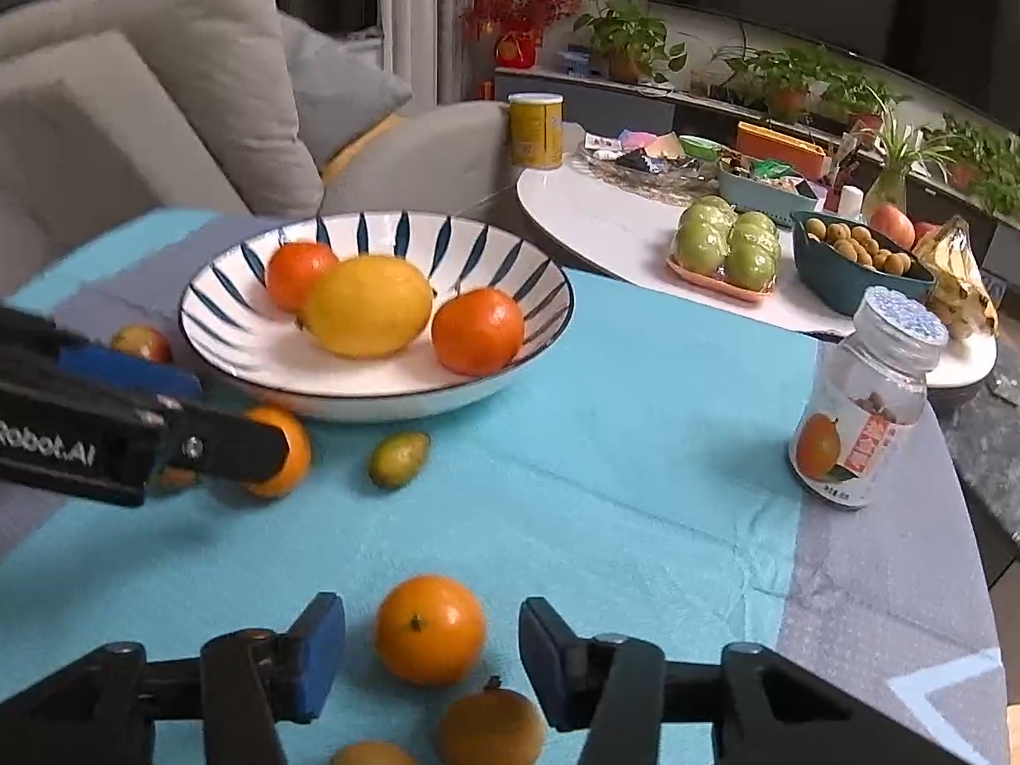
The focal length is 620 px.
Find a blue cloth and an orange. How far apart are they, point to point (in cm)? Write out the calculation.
Blue cloth: at (590, 482), depth ≈ 23.3 cm
Orange: at (429, 629), depth ≈ 13.3 cm
Offset in the image plane ≈ 6.9 cm
Depth offset = 23.3 - 13.3 = 10.0 cm
Distance = √(offset in the image plane² + depth offset²) = √(6.9² + 10.0²) = 12.1 cm
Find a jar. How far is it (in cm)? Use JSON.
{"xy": [859, 400], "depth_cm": 19.5}
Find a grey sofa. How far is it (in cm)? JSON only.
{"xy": [136, 119], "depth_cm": 46.7}
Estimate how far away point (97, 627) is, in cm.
18.0
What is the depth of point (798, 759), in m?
0.054
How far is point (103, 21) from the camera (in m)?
0.444
